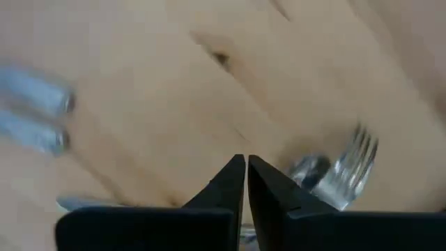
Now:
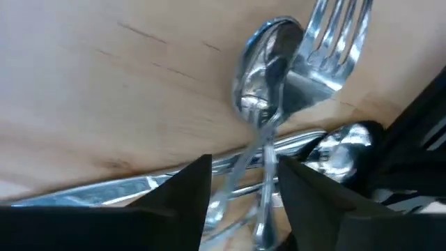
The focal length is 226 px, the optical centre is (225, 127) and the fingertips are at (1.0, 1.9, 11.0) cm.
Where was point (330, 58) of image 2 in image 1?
[344, 186]
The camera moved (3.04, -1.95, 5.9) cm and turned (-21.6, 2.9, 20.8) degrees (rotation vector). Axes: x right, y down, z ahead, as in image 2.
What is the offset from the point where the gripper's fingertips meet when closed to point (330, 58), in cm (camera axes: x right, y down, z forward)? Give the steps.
Same point in image 1: (344, 186)
Lens distortion: small
Without the rotation = (344, 186) rotated by (21.6, -2.9, -20.8) degrees = (328, 58)
Disparity in x = 328 - 330 = -2 px, too small to triangulate
Depth by eye ~ 10.5 cm
Right of the camera = (x - centre x) * depth / focal length = (330 - 225) * 10.5 / 226 = 4.9 cm
Down from the camera = (y - centre y) * depth / focal length = (58 - 127) * 10.5 / 226 = -3.2 cm
Offset = (right, down, depth) - fingertips = (4.9, -3.2, 10.5) - (1.0, 1.9, 11.0) = (3.9, -5.1, -0.5) cm
Between the fingers? no
